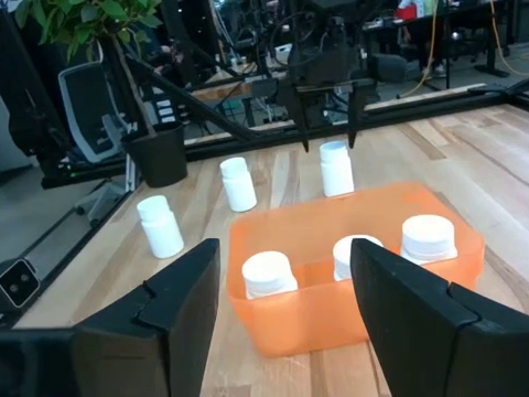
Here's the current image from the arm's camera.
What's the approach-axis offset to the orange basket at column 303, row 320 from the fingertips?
around 112 mm
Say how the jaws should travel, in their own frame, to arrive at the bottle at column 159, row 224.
left 132 mm, down 125 mm and forward 294 mm
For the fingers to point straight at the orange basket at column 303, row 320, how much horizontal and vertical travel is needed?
right 20 mm and down 115 mm
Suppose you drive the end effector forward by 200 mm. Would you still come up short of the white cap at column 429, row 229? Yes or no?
no
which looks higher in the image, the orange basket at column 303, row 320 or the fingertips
the fingertips
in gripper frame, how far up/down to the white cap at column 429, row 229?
down 58 mm
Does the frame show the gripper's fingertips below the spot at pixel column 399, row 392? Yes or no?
no
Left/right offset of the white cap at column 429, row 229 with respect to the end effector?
right 112 mm
